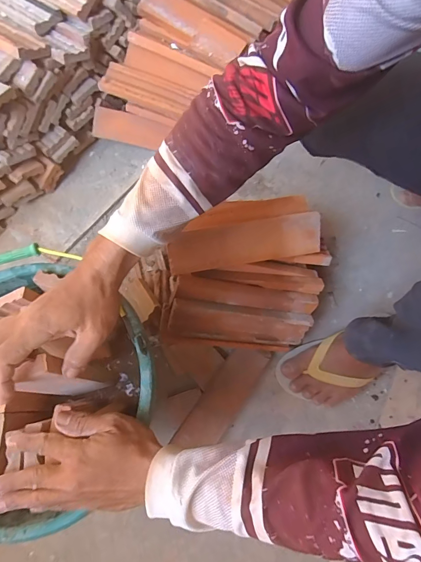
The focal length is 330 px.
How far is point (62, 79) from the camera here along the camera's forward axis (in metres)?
0.635

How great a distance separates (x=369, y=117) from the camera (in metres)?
0.485

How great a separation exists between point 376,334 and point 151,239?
0.970 feet

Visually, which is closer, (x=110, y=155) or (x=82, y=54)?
(x=82, y=54)

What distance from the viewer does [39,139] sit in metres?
0.667

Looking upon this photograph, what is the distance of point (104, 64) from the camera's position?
701 mm

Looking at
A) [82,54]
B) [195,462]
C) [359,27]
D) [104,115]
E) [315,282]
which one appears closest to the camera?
[359,27]

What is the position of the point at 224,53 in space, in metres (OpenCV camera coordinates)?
(0.026, -0.419, 0.608)

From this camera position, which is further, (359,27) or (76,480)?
(76,480)

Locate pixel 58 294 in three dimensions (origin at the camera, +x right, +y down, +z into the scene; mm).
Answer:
(-144, 13, 326)

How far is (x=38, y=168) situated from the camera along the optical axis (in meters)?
0.674

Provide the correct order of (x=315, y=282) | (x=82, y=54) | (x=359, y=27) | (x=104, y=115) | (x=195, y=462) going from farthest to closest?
(x=104, y=115)
(x=82, y=54)
(x=315, y=282)
(x=195, y=462)
(x=359, y=27)

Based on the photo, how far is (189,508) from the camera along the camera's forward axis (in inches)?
12.16

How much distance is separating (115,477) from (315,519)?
0.189 metres

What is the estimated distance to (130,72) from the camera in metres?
0.664

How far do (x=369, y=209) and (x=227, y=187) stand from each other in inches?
18.61

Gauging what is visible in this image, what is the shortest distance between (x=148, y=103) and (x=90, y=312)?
1.678 feet

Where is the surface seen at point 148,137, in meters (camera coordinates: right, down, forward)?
(-0.134, -0.314, 0.729)

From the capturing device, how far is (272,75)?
29.5 centimetres

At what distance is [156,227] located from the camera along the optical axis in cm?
34.5

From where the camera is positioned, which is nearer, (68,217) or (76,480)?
(76,480)

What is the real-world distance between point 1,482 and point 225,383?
324mm

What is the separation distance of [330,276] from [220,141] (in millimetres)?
435
